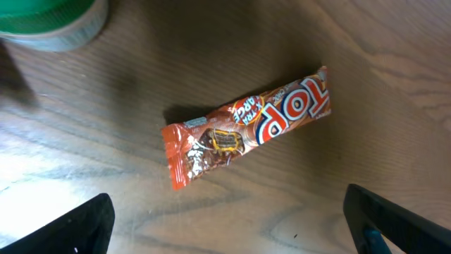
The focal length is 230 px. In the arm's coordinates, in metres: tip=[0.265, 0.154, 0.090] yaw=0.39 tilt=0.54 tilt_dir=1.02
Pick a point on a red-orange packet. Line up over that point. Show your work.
Red-orange packet: pixel (207, 140)
Where the gripper would land: (175, 161)
Error right in the picture: about 0.023 m
Error up in the picture: about 0.014 m
Picture right, in the arm's axes = (cos(yaw), sin(yaw)) = (cos(0.39), sin(0.39)) = (0.925, 0.380)
Picture up, in the arm's axes = (-sin(yaw), cos(yaw)) = (-0.380, 0.925)
Move = error right * picture right + error up * picture up = 0.023 * (0.925, 0.380) + 0.014 * (-0.380, 0.925) = (0.016, 0.022) m
New position = tip + move = (0.265, 0.154) + (0.016, 0.022) = (0.281, 0.176) m
Length of the move = sqrt(0.016^2 + 0.022^2) = 0.027 m
Lined up before moving (within 0.02 m)? 0.027 >= 0.02, so no
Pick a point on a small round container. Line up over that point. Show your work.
Small round container: pixel (53, 25)
Where the gripper would land: (175, 161)
Error right in the picture: about -0.058 m
Error up in the picture: about 0.074 m
Picture right, in the arm's axes = (cos(yaw), sin(yaw)) = (cos(0.39), sin(0.39)) = (0.925, 0.380)
Picture up, in the arm's axes = (-sin(yaw), cos(yaw)) = (-0.380, 0.925)
Move = error right * picture right + error up * picture up = -0.058 * (0.925, 0.380) + 0.074 * (-0.380, 0.925) = (-0.082, 0.046) m
New position = tip + move = (0.265, 0.154) + (-0.082, 0.046) = (0.183, 0.200) m
Length of the move = sqrt((-0.082)^2 + 0.046^2) = 0.094 m
Lined up before moving (within 0.02 m)? 0.094 >= 0.02, so no
